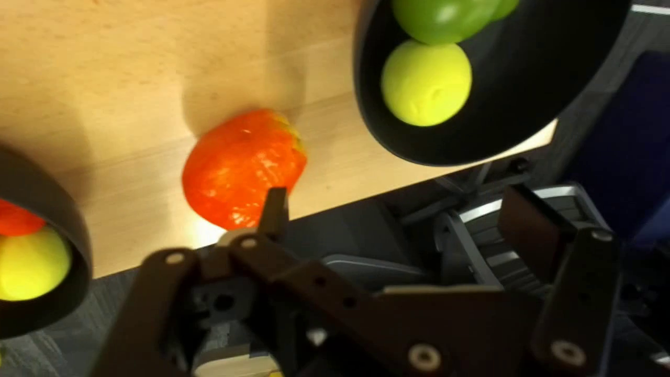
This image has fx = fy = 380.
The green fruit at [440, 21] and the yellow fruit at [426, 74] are 3 centimeters apart.
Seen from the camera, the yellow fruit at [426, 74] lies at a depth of 24 centimeters.
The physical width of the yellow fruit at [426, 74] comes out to 6 centimeters.
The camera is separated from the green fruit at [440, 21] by 22 centimeters.
